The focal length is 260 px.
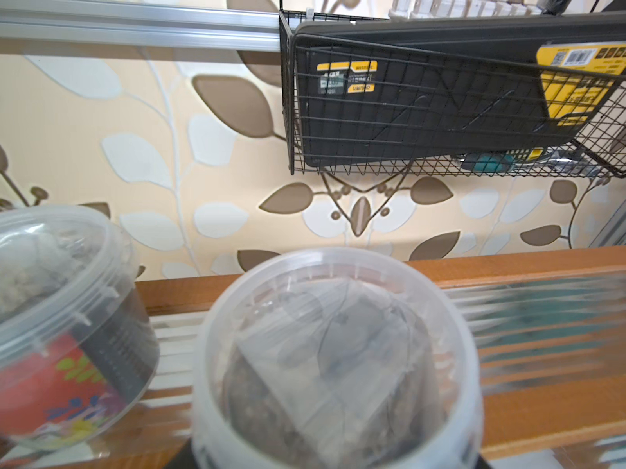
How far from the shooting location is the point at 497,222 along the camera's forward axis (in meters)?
0.506

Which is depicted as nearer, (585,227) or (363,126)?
(363,126)

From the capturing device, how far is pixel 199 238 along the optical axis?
1.431 feet

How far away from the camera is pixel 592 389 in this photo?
0.384ft

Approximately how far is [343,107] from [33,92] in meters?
0.352

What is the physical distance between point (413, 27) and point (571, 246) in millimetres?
713

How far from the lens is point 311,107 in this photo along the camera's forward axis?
0.589 ft

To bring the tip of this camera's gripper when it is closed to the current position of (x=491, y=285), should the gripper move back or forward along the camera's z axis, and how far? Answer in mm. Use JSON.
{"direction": "forward", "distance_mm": 75}

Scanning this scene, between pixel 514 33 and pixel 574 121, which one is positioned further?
pixel 574 121

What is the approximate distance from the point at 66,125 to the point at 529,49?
461 mm

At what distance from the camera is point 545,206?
1.640 ft

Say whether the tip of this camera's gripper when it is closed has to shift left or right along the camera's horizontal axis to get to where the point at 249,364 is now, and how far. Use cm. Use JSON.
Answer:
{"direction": "left", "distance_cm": 2.9}

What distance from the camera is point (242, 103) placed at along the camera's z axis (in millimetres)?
332

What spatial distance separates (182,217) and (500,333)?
0.412m

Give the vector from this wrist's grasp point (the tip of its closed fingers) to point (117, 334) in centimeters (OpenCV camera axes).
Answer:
(-8.0, -1.5, 0.9)

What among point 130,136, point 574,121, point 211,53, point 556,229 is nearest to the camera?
point 574,121

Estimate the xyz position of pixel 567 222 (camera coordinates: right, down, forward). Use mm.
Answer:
(554, -24, 534)

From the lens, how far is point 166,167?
36.5 cm

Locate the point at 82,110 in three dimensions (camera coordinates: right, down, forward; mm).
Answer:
(-264, -133, 319)

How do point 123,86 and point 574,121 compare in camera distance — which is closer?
point 574,121

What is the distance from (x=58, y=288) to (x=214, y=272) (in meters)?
0.402

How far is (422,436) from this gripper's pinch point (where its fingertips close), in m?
0.039

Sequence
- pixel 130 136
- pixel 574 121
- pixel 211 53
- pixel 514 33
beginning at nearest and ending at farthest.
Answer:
pixel 514 33 < pixel 574 121 < pixel 211 53 < pixel 130 136

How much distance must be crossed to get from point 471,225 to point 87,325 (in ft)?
1.861

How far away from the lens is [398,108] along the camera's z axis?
18.8 cm

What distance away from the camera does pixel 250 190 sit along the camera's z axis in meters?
0.399

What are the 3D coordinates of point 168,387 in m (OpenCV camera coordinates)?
(-0.065, 0.065, 0.123)
